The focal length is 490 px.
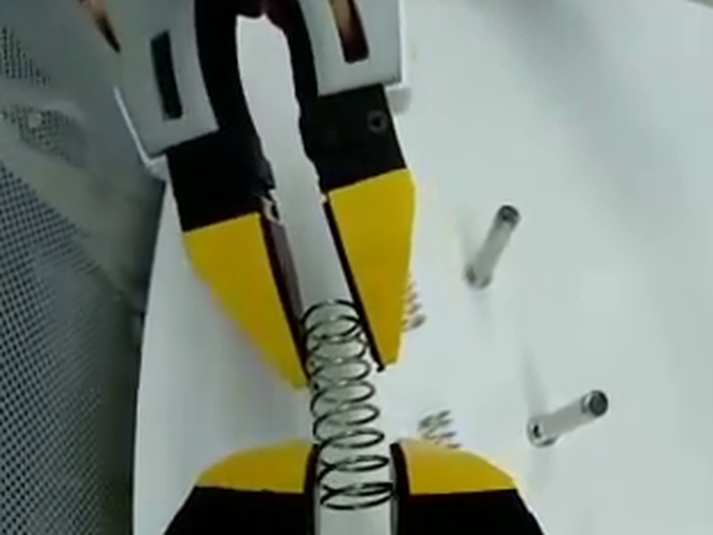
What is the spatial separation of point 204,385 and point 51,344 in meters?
0.086

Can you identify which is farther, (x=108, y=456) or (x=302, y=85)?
(x=108, y=456)

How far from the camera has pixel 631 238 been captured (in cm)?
28.5

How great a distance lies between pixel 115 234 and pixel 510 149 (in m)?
0.272

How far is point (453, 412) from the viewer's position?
0.743 feet

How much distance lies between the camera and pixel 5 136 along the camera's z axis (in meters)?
0.198

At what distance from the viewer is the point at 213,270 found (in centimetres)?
12.1

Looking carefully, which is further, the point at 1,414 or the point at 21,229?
the point at 21,229

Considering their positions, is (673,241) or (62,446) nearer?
(62,446)

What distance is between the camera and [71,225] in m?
0.247

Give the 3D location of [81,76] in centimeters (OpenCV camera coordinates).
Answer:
(-17.0, -11.6, 24.7)

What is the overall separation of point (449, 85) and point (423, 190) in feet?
0.368

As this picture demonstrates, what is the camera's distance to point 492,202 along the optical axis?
29.3 centimetres

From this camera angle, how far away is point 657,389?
0.232 m

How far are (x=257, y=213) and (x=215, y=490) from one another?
0.067m

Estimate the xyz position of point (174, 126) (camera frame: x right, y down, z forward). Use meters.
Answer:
(-0.047, -0.036, 0.116)

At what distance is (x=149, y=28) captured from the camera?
110mm

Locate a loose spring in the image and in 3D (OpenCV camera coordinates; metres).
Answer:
(439, 426), at (0.040, 0.077, 0.222)
